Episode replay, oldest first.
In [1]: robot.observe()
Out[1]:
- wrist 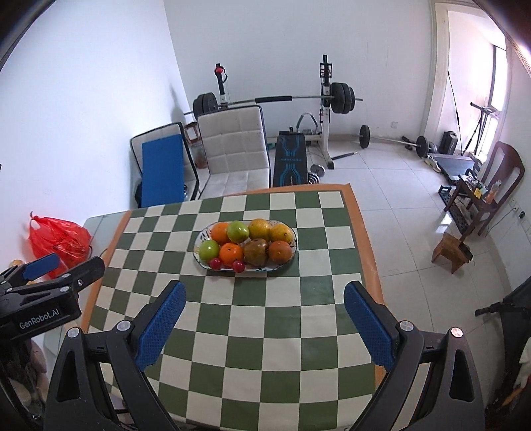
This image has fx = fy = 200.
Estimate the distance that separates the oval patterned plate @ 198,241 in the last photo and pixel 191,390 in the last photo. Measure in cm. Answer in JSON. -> {"estimate_cm": 39.7}
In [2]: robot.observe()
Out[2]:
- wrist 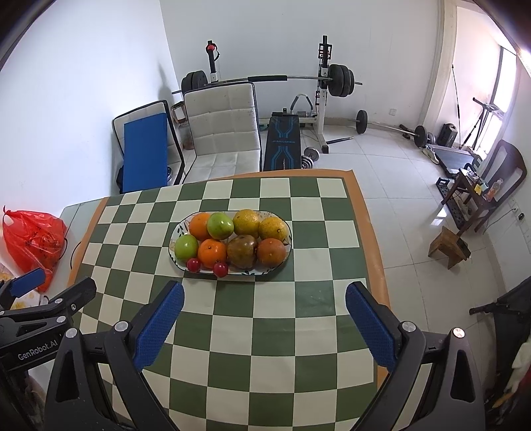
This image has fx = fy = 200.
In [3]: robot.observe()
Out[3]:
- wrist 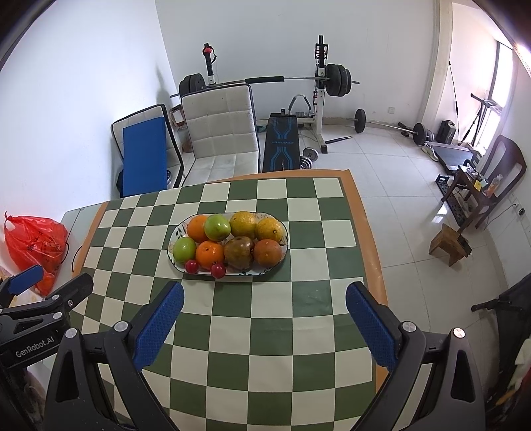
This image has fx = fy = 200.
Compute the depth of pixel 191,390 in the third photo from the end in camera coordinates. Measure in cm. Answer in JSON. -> {"estimate_cm": 31.9}
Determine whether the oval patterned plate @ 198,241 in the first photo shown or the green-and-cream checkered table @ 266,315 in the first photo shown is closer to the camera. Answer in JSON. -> {"estimate": "green-and-cream checkered table"}
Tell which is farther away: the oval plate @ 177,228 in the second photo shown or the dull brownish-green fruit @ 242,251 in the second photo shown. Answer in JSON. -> {"estimate": "oval plate"}
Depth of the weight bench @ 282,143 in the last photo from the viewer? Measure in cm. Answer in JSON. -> {"estimate_cm": 162.6}
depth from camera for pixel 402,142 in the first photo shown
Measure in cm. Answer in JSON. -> {"estimate_cm": 203.9}
